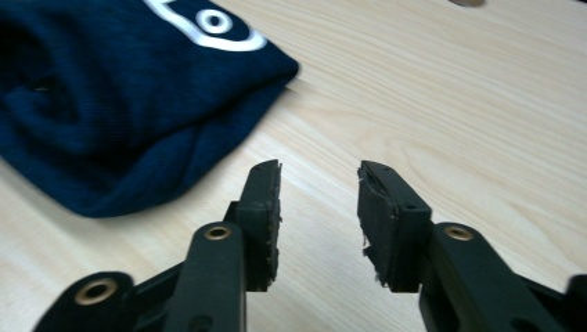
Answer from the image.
| true distance the surface at <450, 97> to the surface at <341, 162> (centimeters) | 11.6 |
| nearer of the surface at <92, 26> and the surface at <338, 123> | surface at <92, 26> |
| lens-to-surface at <503, 242> distance (centimeters) | 16.7 |
| the surface at <341, 162> distance from viewpoint (centimeters) | 19.3 |
| the surface at <450, 97> depth value (centimeters) | 23.7 |
